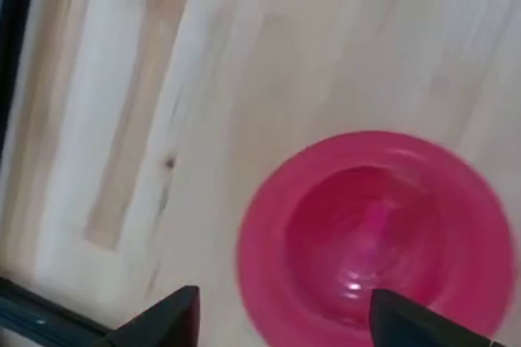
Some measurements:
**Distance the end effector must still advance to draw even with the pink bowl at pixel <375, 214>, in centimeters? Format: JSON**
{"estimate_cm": 11.9}

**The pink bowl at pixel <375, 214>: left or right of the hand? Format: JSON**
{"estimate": "right"}

